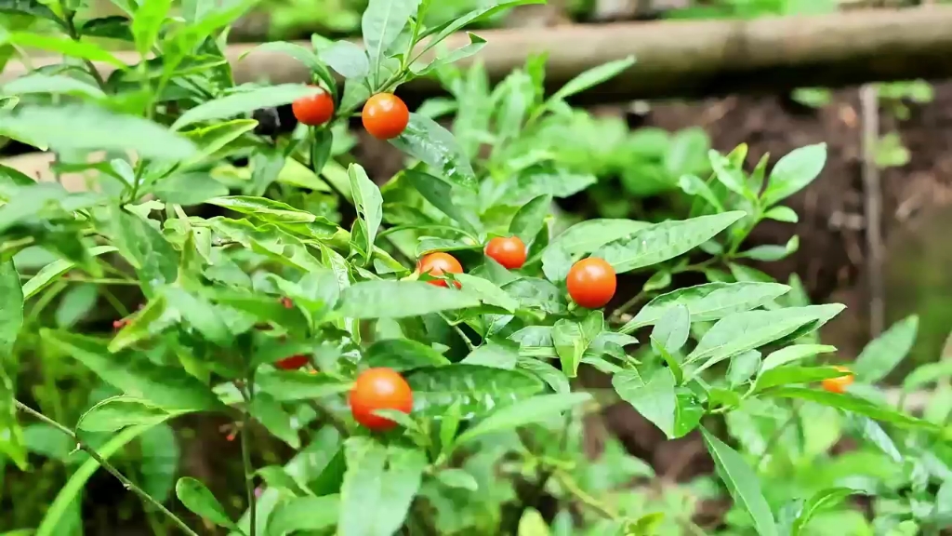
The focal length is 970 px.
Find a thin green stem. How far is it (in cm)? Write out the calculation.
Pixel: (107, 465)
Opposite edges: (13, 400), (196, 534)
Size in the image = sqrt((196 - 13)^2 + (534 - 400)^2) = 227 px
Physical size: about 6.1 cm
Depth = focal length * physical size / size in the image = 970 * 6.1 / 227 = 26.1 cm
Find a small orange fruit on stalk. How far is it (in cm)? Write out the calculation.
Pixel: (379, 396)
Opposite edges: (354, 418), (403, 378)
Size in the image = sqrt((403 - 354)^2 + (418 - 378)^2) = 63 px
Physical size: about 1.4 cm
Depth = focal length * physical size / size in the image = 970 * 1.4 / 63 = 21.6 cm
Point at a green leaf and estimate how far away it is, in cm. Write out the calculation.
Pixel: (137, 373)
Opposite edges: (40, 333), (221, 408)
Size in the image = sqrt((221 - 40)^2 + (408 - 333)^2) = 196 px
Physical size: about 4.4 cm
Depth = focal length * physical size / size in the image = 970 * 4.4 / 196 = 21.8 cm
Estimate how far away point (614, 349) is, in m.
0.253
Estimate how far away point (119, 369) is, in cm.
21.7
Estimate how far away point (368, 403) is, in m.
0.212
